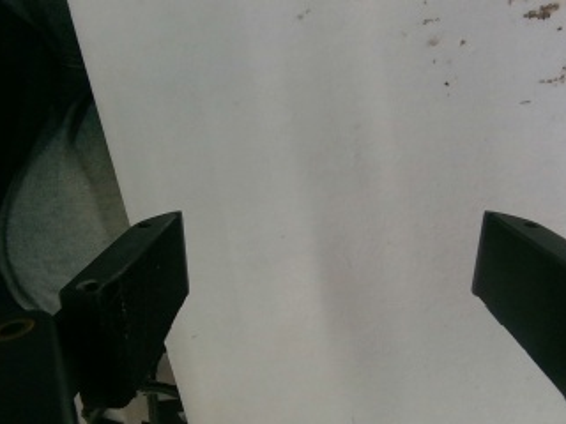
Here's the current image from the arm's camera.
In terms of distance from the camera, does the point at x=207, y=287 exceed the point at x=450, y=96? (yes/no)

yes

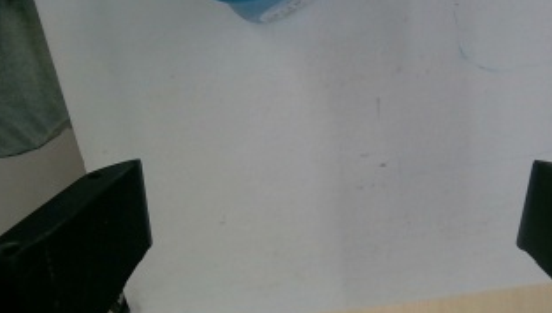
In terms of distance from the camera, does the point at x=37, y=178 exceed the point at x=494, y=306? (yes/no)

yes

